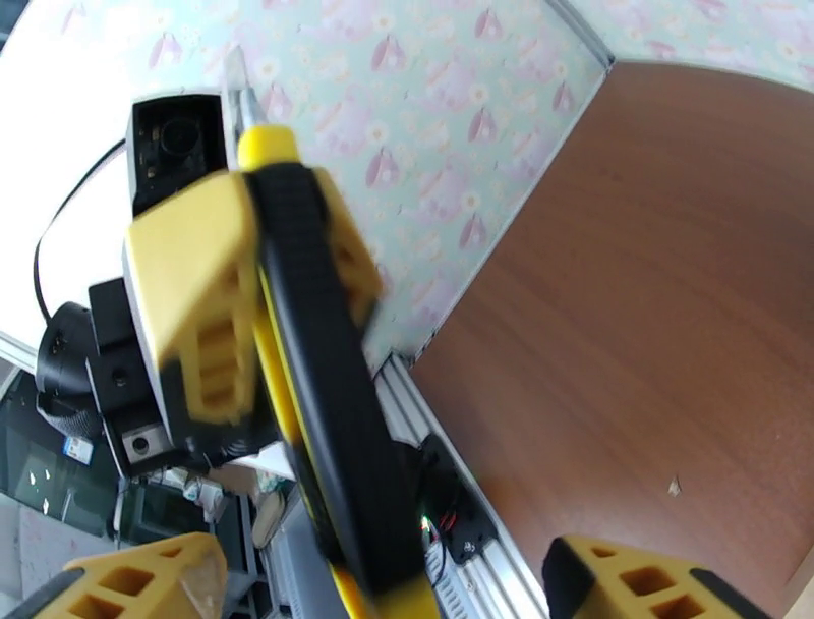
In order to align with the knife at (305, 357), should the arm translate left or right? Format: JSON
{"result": "left"}
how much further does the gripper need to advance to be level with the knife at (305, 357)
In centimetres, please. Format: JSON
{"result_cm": 0.7}
